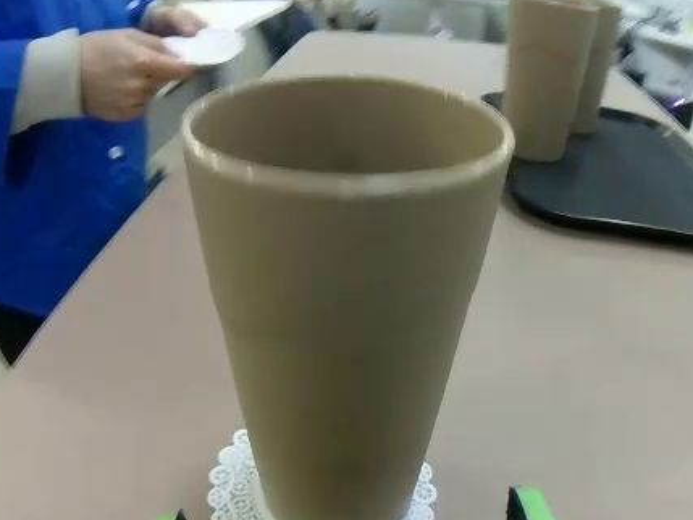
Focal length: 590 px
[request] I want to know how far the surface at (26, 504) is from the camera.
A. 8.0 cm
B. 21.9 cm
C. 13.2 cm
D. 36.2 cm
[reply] B
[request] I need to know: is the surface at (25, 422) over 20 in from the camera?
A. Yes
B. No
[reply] B
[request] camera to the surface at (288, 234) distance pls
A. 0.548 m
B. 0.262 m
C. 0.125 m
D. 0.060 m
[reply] C
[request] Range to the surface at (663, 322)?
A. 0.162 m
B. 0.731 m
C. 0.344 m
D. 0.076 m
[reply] C
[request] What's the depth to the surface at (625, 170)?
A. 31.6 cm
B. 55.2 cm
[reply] B
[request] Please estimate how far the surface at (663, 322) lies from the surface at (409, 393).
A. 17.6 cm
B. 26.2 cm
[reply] B
